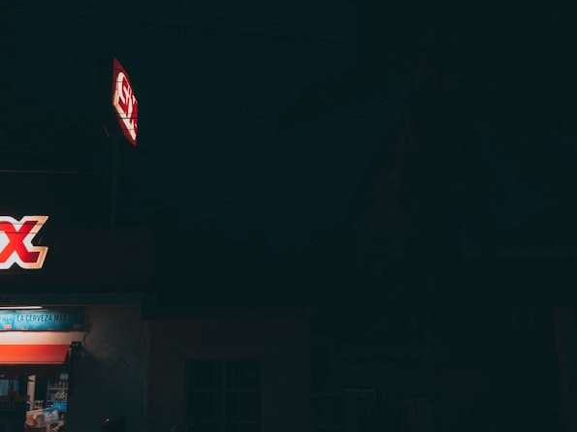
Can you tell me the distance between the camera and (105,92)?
1532cm

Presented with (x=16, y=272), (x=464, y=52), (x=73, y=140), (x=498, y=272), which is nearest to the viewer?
(x=16, y=272)

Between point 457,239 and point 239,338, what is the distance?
16.0 feet

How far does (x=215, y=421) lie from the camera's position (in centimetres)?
1283

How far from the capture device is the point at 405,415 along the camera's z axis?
1292 centimetres

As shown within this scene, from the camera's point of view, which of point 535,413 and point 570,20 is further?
point 570,20

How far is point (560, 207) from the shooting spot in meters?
16.0

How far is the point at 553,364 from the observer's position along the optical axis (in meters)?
16.1

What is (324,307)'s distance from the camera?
2591 centimetres

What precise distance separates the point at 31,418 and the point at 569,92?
1386cm

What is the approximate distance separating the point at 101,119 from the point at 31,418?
6.99 m

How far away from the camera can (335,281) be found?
2905cm

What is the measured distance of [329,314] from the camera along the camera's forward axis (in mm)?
25269

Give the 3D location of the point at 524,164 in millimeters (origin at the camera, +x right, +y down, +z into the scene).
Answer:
(5145, -1143, 15074)

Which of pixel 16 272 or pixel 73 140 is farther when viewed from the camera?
pixel 73 140

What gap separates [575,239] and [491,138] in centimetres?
439

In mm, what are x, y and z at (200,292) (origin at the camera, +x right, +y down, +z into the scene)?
(-2153, 1852, 15836)

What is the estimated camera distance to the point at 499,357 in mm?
15948

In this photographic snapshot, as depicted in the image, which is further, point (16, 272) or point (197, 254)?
point (197, 254)

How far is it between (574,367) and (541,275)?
692 cm

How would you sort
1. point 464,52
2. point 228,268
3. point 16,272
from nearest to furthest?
point 16,272 → point 464,52 → point 228,268

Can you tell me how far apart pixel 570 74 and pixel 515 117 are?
1559 millimetres

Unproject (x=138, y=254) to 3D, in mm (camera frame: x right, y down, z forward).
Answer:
(-3005, 768, 12897)
